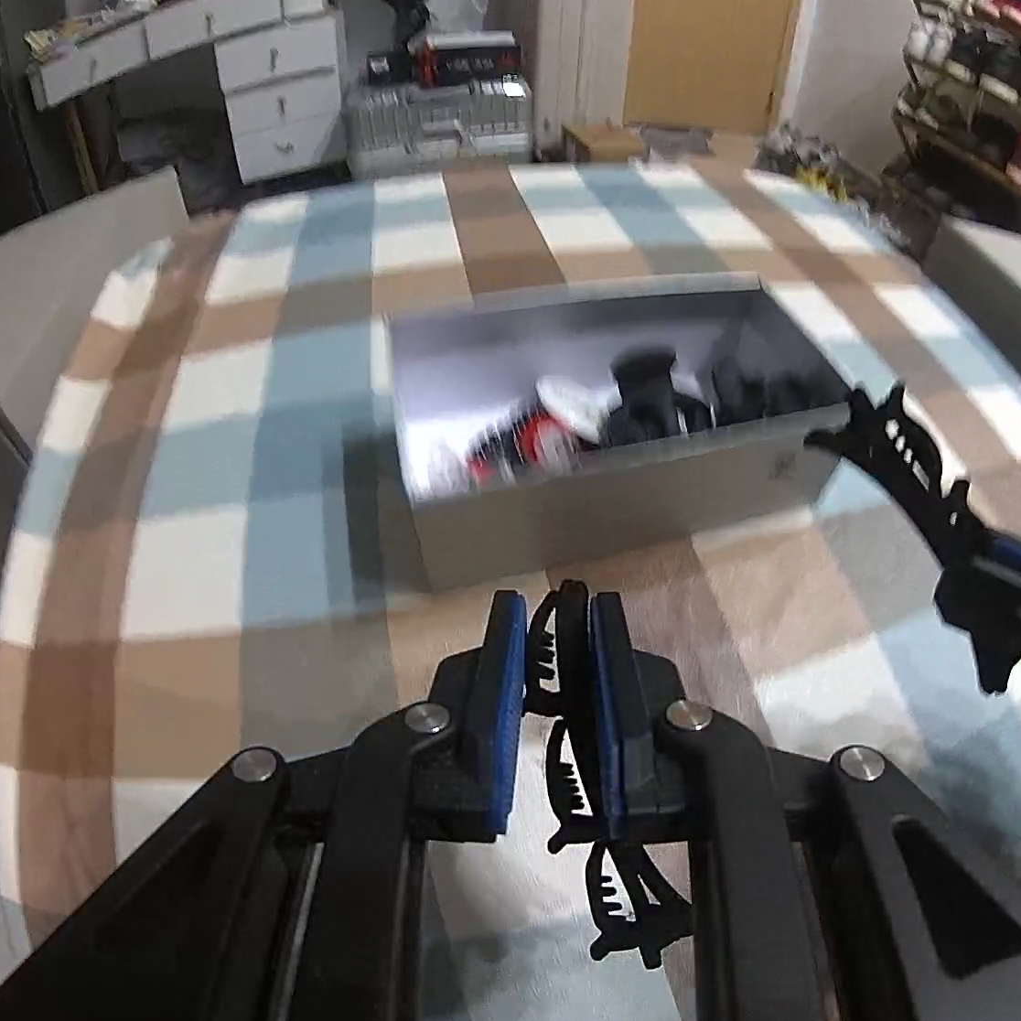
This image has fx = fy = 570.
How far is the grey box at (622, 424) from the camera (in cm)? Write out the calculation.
Actual span: about 11.8 cm
Opposite edges: (593, 285), (649, 545)
Apparent span = sqrt((649 - 593)^2 + (545 - 285)^2) = 266 px
Depth = focal length * actual span / apparent span = 570 * 11.8 / 266 = 25.3 cm
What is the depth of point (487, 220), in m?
0.419
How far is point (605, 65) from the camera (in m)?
1.308
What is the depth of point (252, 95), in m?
1.130
